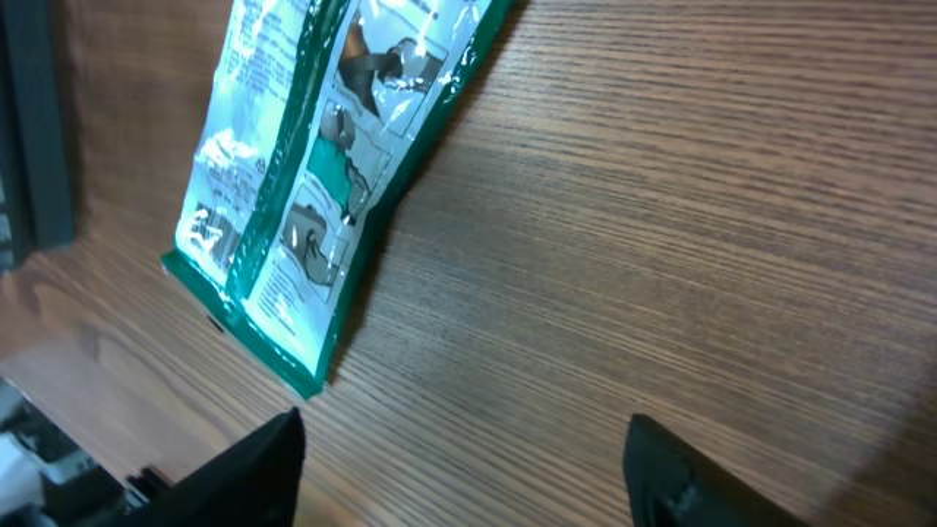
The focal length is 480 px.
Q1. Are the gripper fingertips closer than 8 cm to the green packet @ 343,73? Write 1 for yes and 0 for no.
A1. 0

